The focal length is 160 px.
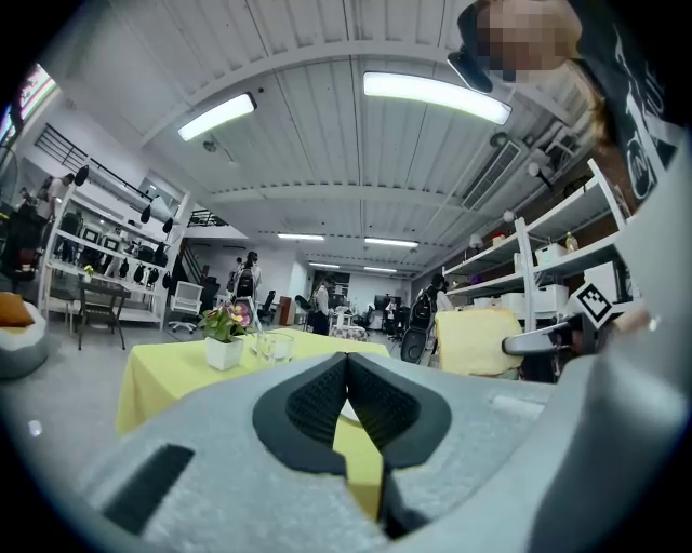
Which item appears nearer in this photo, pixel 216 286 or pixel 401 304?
pixel 216 286

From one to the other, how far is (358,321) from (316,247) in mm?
2903

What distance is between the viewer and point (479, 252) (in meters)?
2.448

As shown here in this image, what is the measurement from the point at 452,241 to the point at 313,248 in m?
4.376

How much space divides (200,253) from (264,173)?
16.863 ft

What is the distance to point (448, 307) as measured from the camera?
1.881 meters

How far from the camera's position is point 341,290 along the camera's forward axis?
547.4 centimetres

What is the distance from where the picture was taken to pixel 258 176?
2502 millimetres

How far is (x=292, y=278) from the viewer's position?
5.222 meters

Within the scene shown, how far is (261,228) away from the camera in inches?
182.26

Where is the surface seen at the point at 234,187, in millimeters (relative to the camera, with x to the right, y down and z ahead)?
(-2337, -1778, 2778)

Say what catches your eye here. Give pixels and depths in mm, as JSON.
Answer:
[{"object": "bread", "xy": [476, 342], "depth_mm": 203}]

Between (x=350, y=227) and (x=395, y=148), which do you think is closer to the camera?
(x=395, y=148)

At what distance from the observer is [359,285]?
5.474m

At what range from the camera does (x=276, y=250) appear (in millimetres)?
5315

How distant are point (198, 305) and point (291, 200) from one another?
9.111ft

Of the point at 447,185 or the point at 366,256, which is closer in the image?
the point at 447,185

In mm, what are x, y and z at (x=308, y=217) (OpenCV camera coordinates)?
(-922, -1344, 3812)
